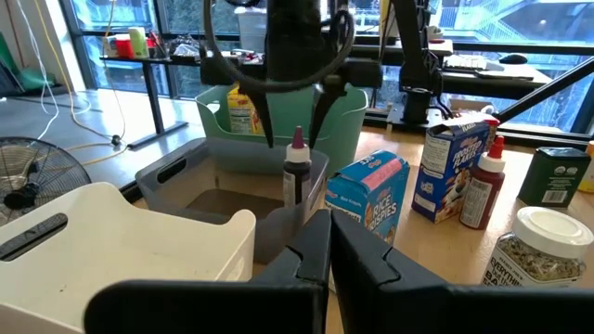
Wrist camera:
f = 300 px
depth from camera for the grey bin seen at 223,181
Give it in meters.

0.457

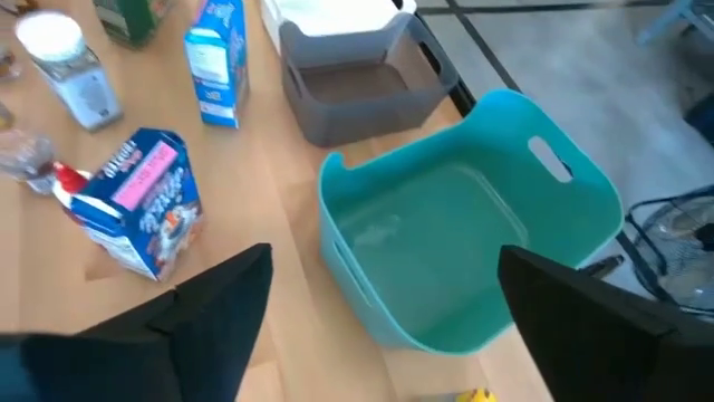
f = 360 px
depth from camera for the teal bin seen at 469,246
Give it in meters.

0.423

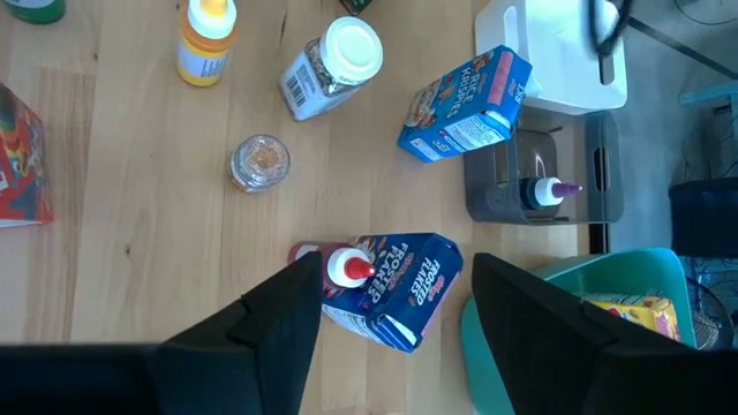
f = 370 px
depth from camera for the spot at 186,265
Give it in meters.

0.295

